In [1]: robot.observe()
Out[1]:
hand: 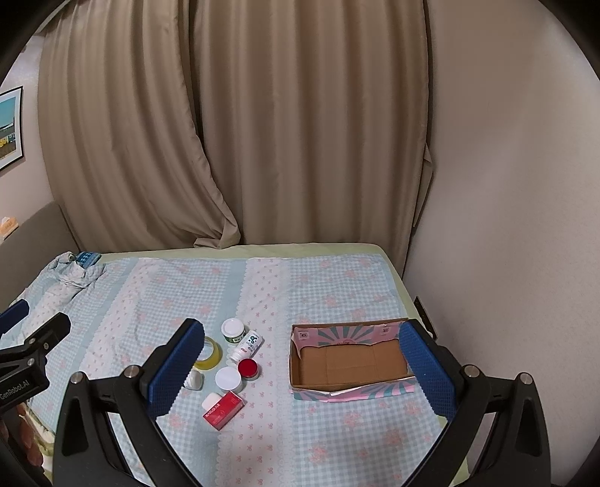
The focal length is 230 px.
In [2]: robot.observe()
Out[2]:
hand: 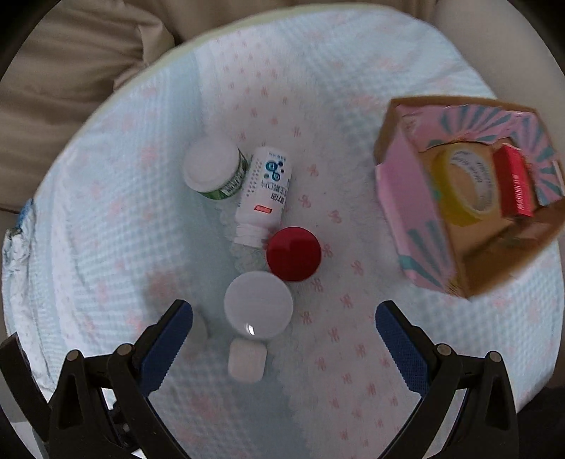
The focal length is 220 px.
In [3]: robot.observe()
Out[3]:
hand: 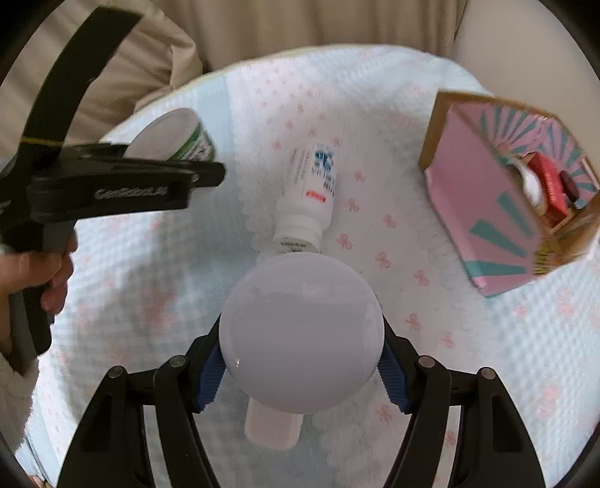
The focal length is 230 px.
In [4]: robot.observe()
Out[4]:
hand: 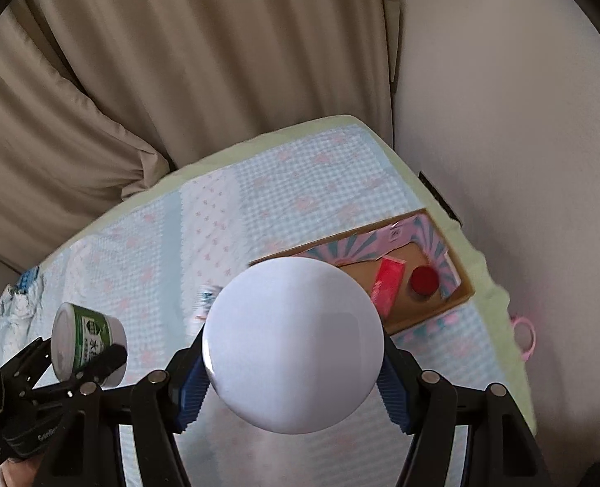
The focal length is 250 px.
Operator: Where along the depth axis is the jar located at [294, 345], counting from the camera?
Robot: About 80 millimetres.
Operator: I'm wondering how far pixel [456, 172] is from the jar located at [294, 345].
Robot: About 720 millimetres.
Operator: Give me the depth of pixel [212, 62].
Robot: About 531 millimetres.
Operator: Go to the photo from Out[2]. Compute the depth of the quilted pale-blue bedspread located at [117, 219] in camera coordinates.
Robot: About 266 millimetres.
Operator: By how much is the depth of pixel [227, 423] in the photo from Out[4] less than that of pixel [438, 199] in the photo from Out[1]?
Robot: 413 millimetres.
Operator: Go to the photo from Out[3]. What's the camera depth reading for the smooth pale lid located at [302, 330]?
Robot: About 83 millimetres.
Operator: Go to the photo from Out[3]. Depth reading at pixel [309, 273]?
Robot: About 91 millimetres.
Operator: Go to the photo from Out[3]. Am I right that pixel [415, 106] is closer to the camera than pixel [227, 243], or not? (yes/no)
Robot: No.
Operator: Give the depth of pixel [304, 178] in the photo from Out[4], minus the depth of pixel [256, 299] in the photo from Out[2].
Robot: 404 millimetres.
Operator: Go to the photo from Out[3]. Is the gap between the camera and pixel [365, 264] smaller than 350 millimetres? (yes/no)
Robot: Yes.
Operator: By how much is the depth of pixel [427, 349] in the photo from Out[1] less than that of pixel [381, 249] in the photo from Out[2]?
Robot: 127 millimetres.
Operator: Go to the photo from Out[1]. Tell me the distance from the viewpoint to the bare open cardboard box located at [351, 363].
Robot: About 546 millimetres.
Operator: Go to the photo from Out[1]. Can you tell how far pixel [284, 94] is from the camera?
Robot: About 671 millimetres.
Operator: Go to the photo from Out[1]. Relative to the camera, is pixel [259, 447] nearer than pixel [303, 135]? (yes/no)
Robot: Yes.
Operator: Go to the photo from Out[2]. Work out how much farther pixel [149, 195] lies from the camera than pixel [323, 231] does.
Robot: About 43 millimetres.
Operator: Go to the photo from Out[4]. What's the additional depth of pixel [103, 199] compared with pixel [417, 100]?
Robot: About 142 millimetres.
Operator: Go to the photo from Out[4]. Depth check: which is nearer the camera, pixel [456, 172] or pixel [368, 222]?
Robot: Pixel [368, 222].
